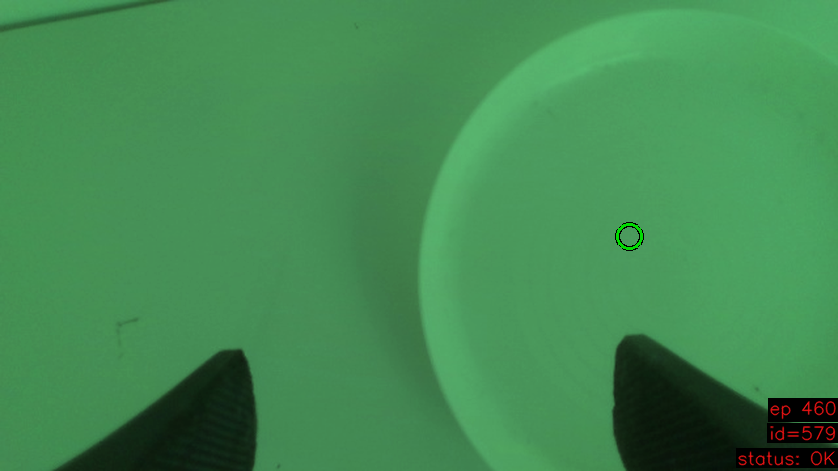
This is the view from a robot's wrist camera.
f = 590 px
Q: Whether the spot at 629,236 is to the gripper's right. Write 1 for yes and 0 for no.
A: 1
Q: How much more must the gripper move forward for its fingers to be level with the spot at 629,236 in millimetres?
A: Moving straight along its axis, the tool tip reaches the level of the spot at 629,236 after 113 mm.
